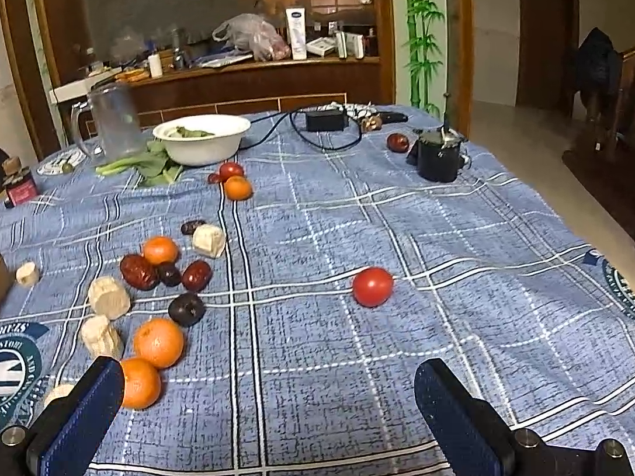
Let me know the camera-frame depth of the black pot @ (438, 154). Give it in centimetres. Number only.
40.2
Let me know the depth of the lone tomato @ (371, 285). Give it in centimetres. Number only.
25.7
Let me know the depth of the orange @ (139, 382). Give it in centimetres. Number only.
20.4
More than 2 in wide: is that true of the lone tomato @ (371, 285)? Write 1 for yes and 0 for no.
0
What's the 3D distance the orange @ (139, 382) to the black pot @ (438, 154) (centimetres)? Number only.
41.0
